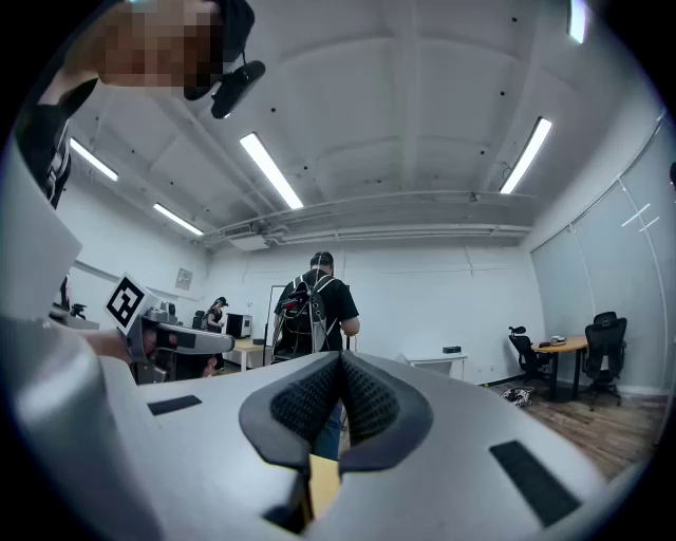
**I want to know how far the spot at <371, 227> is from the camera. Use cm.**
276.4 centimeters.

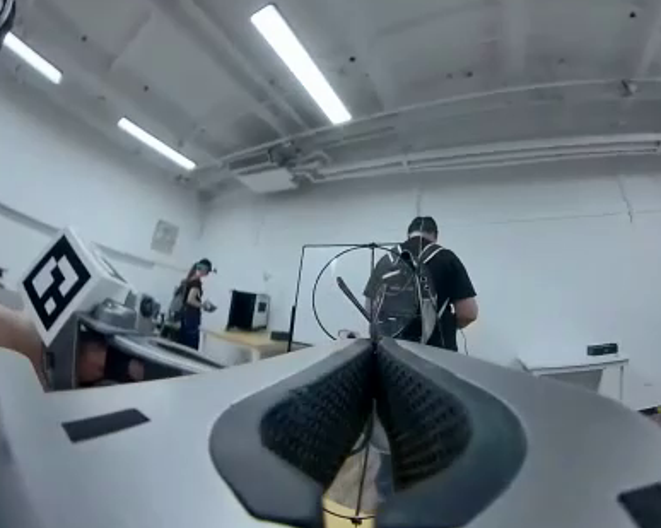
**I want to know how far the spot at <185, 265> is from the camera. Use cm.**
478.2 centimeters.

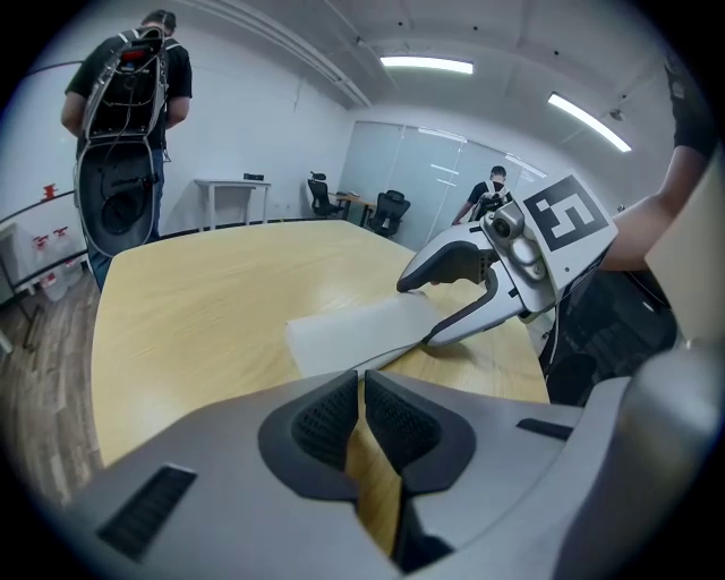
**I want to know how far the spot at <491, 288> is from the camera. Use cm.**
13.0 centimeters.

